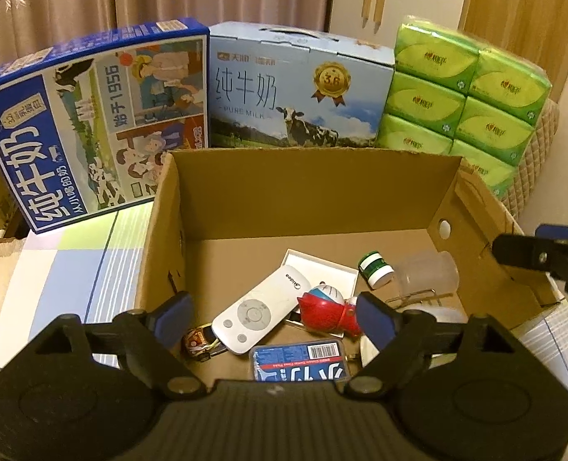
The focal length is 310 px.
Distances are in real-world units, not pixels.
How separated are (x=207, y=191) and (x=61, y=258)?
219mm

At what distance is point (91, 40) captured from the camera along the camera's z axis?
9.72 inches

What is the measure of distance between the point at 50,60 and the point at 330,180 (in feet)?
1.065

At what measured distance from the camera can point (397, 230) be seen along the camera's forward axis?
406 mm

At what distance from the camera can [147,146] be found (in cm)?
34.4

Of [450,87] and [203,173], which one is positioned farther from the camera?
[450,87]

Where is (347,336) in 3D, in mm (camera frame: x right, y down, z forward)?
(63, 105, 293)

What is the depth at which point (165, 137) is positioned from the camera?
0.349 metres

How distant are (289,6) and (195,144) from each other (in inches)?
38.83

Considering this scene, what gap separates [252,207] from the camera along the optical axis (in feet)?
1.112

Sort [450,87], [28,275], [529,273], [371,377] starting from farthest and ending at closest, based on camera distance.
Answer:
[450,87]
[28,275]
[529,273]
[371,377]

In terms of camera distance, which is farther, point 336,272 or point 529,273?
point 336,272

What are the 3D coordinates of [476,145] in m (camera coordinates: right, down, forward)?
(0.321, -0.140, 0.434)

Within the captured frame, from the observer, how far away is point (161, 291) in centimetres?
20.8

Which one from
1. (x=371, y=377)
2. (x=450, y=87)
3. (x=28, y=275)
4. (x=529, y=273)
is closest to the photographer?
(x=371, y=377)

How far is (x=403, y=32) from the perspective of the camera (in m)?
0.375

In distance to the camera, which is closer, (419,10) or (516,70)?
(516,70)

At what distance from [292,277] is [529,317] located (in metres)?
0.249

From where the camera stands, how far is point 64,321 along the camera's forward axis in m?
0.077

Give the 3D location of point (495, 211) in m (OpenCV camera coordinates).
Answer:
(0.223, -0.019, 0.273)

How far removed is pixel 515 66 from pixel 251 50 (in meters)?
0.389

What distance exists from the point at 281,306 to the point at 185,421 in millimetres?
246

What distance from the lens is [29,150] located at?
0.258 metres
